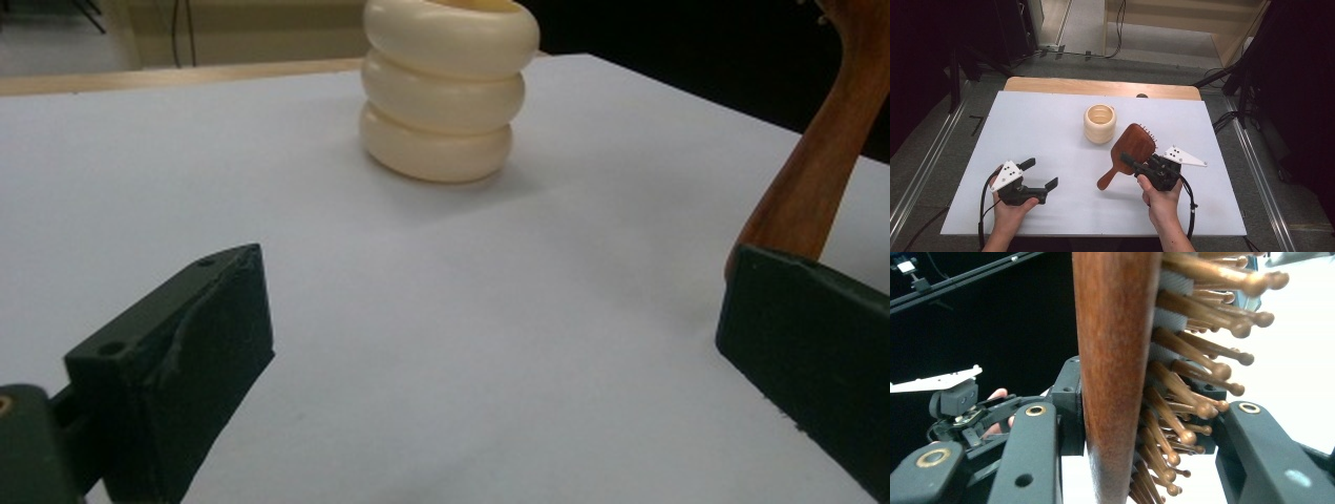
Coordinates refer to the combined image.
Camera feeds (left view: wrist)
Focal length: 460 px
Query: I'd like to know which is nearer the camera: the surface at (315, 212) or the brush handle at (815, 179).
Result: It's the brush handle at (815, 179).
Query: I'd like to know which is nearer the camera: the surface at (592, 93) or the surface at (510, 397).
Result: It's the surface at (510, 397).
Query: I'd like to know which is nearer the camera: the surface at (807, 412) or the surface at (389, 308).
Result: It's the surface at (807, 412).
